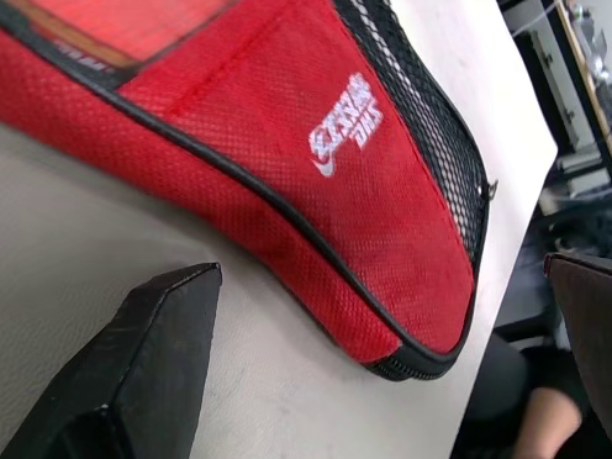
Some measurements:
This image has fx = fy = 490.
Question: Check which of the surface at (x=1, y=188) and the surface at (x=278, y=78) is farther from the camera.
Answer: The surface at (x=278, y=78).

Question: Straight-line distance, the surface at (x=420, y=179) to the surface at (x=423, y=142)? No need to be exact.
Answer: 2cm.

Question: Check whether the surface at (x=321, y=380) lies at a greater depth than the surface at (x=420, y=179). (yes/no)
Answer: No.

